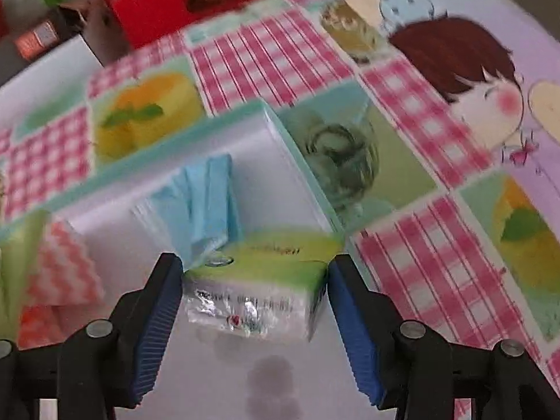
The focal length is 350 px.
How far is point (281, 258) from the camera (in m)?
0.12
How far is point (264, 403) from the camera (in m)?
0.16
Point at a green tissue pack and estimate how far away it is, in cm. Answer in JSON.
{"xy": [262, 281], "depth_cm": 10.6}
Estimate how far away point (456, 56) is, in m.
0.25
